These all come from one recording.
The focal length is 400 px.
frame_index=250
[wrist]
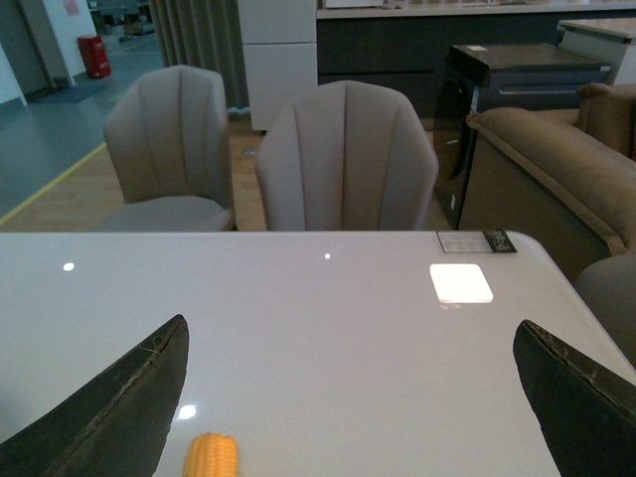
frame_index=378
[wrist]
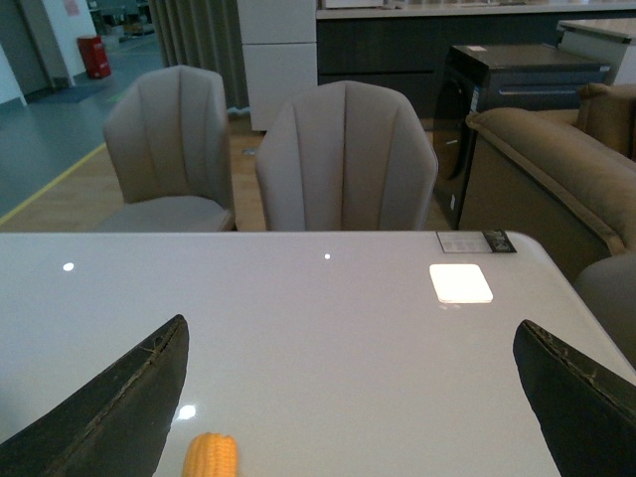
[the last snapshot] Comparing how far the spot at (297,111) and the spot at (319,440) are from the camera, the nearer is the spot at (319,440).
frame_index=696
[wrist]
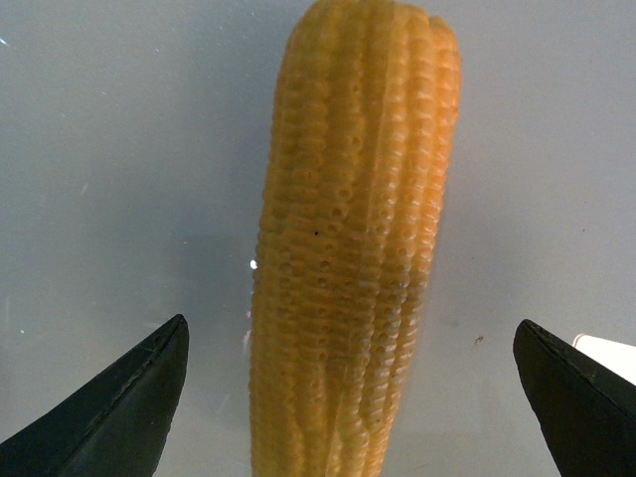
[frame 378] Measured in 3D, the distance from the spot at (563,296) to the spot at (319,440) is 47 cm.
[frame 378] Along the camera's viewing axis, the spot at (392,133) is 100 cm out.
